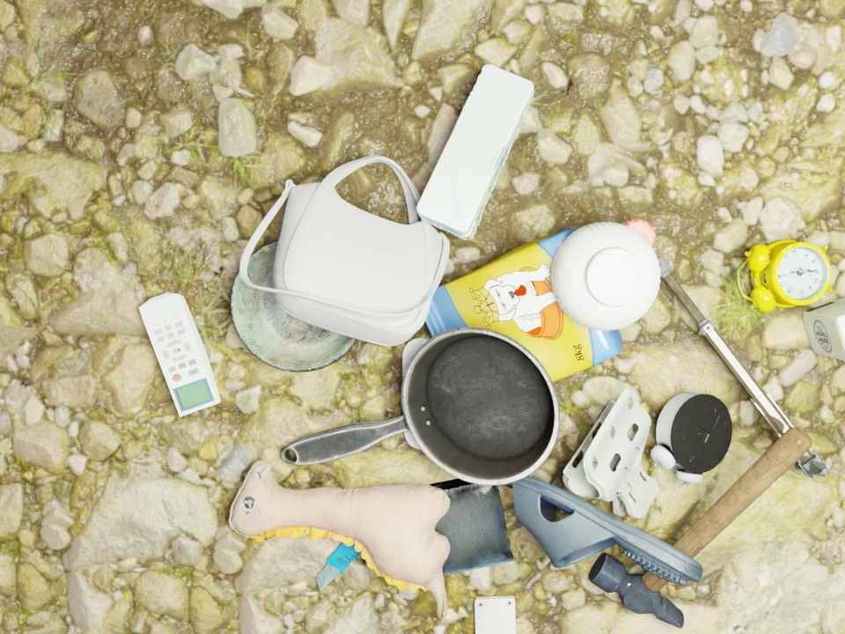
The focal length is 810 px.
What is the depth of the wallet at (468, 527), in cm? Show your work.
Edge pixels: (457, 479), (477, 568)
Physical span ≈ 11.3 cm
Apparent span = √((477 − 457)² + (568 − 479)²) = 91 px
Depth = focal length × physical span / apparent span = 810 × 11.3 / 91 = 100.6 cm
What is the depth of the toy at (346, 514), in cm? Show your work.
Edge pixels: (247, 473), (448, 557)
Physical span ≈ 25.7 cm
Apparent span = √((448 − 247)² + (557 − 473)²) = 218 px
Depth = focal length × physical span / apparent span = 810 × 25.7 / 218 = 95.5 cm
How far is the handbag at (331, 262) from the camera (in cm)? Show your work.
Edge pixels: (253, 232), (426, 318)
Physical span ≈ 21.6 cm
Apparent span = √((426 − 253)² + (318 − 232)²) = 193 px
Depth = focal length × physical span / apparent span = 810 × 21.6 / 193 = 90.7 cm
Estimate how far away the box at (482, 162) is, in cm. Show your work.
Edge pixels: (509, 71), (441, 230)
Physical span ≈ 19.9 cm
Apparent span = √((509 − 441)² + (230 − 71)²) = 173 px
Depth = focal length × physical span / apparent span = 810 × 19.9 / 173 = 93.2 cm
